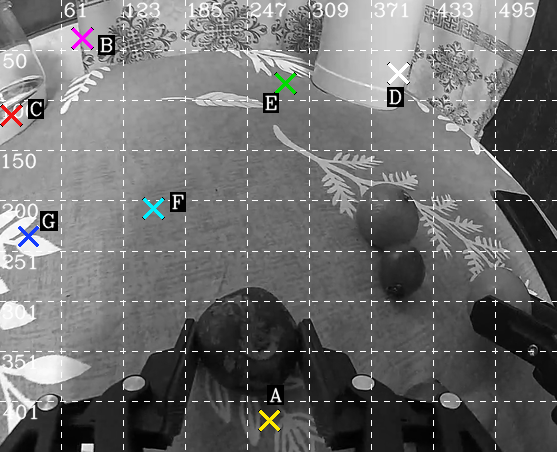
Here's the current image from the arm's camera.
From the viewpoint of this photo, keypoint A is ten centimetres away.
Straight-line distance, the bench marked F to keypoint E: twenty-six centimetres.
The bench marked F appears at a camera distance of seventeen centimetres.
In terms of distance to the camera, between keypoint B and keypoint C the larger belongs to keypoint B.
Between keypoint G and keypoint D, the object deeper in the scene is keypoint D.
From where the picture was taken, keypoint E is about thirty-five centimetres away.
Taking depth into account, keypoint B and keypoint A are fifty-four centimetres apart.
